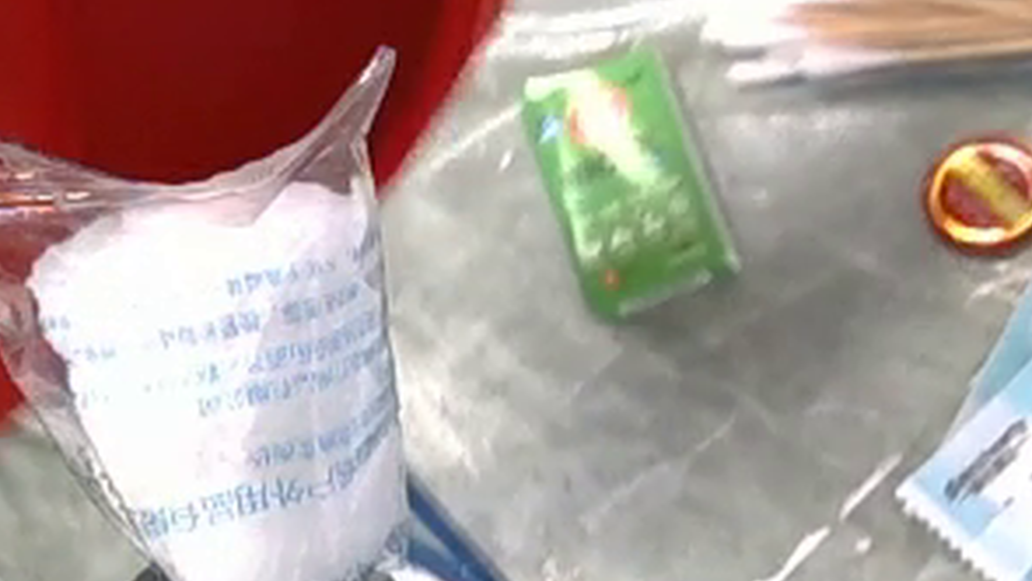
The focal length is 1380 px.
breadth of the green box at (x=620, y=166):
4 cm
